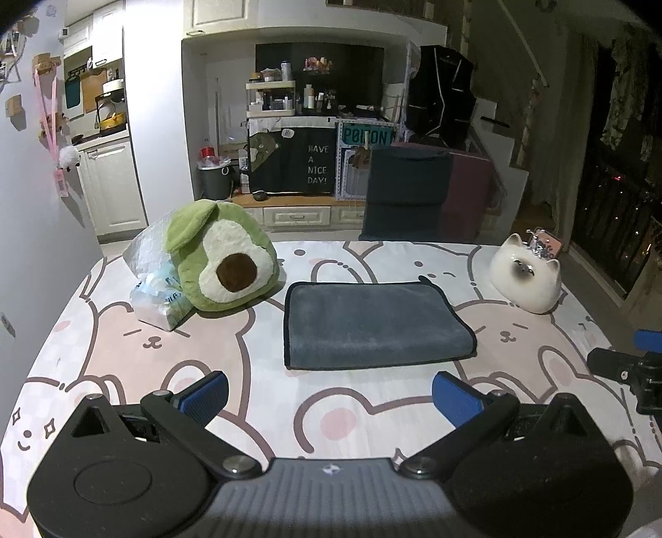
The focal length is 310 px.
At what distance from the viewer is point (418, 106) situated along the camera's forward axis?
1.670 metres

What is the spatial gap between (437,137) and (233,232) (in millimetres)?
1898

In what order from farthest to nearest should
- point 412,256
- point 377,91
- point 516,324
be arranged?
1. point 377,91
2. point 412,256
3. point 516,324

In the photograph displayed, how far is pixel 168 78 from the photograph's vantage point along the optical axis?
54.85 inches

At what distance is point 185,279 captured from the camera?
0.465 metres

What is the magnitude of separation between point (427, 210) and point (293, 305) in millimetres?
1064

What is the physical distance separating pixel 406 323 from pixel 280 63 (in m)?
2.240

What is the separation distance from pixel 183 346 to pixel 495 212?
8.506 feet

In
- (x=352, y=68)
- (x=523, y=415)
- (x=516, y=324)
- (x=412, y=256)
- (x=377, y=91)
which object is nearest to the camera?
(x=523, y=415)

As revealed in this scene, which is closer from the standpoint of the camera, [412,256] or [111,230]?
[412,256]

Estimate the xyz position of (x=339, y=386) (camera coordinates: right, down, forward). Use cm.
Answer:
(1.3, 11.8, 42.0)

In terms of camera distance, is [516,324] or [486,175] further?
[486,175]

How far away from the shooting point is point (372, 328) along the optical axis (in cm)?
48.8

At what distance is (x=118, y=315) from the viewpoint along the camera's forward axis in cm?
49.3

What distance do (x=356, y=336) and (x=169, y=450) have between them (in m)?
0.416

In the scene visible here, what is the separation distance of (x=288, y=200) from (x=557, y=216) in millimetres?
2552

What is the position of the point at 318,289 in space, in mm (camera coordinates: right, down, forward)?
(-21, -24, 566)

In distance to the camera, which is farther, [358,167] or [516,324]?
[358,167]

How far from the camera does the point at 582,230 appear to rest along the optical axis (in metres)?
2.229

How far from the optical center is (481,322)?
0.531 meters

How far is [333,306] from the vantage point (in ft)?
1.737

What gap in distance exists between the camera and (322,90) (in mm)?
1778

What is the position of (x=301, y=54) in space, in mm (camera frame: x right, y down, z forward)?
(-211, -1814, 1715)
